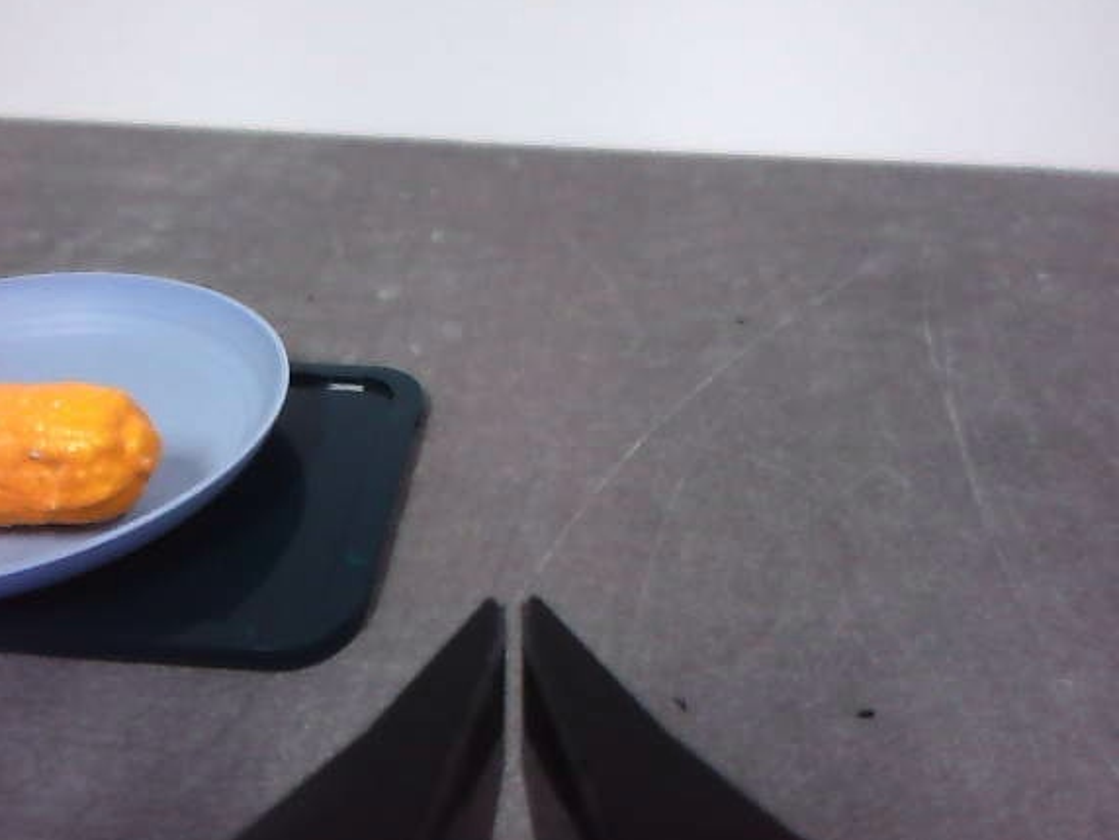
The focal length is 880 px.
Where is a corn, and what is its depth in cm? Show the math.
Pixel: (6, 457)
Edges: (14, 384), (14, 525)
Size in the image = 525 - 384 = 141 px
True size: about 4.5 cm
Depth = focal length * true size / size in the image = 880 * 4.5 / 141 = 28.1 cm
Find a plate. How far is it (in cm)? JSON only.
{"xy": [161, 347], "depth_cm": 38.6}
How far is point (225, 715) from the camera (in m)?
0.245
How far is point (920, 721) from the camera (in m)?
0.251
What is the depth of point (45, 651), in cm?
26.1
